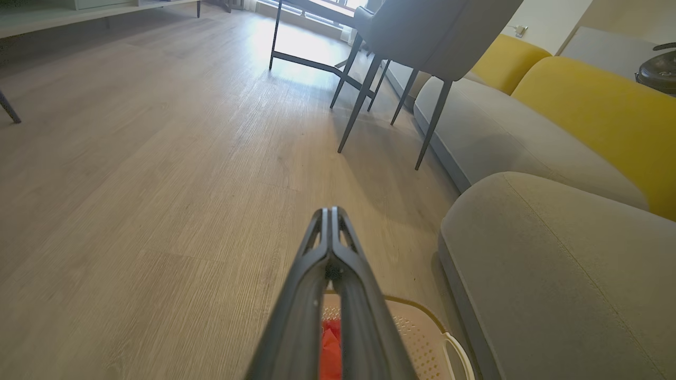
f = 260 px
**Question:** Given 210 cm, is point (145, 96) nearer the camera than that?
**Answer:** yes

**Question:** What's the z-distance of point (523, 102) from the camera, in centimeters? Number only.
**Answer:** 157.9

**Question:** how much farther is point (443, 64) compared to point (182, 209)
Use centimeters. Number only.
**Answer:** 27.3

